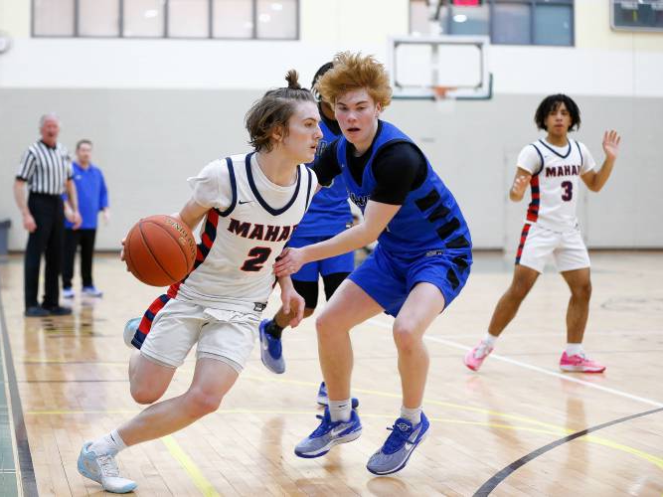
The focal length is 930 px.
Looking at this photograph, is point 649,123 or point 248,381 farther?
point 649,123

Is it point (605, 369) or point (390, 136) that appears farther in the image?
point (605, 369)

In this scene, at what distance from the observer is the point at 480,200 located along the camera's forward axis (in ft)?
67.3

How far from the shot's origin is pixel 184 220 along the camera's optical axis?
3.61m

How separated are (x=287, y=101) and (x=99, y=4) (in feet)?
54.7

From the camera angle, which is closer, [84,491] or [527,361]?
[84,491]

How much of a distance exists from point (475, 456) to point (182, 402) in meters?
1.39

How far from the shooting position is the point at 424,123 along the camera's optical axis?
20.2 meters

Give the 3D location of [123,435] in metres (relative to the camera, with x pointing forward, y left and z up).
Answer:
(3.59, 0.80, -0.73)

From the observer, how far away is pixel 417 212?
155 inches

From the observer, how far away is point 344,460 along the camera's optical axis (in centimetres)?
411

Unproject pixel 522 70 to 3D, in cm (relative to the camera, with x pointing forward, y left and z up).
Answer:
(2015, -414, 387)

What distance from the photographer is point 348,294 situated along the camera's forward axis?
407 cm

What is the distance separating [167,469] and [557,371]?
11.1ft

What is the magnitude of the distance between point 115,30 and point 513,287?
48.3 ft

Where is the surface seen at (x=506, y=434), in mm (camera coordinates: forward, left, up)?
(4544, -856, -912)

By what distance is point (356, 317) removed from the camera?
13.3 ft

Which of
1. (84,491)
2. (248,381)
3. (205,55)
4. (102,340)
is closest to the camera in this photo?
(84,491)

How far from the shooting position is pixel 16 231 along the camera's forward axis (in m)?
19.1

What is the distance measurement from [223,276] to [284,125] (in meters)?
0.65

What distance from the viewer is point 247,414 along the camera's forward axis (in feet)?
16.5

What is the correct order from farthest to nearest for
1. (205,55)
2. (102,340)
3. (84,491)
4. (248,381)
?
(205,55)
(102,340)
(248,381)
(84,491)

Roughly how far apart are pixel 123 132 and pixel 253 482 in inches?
649
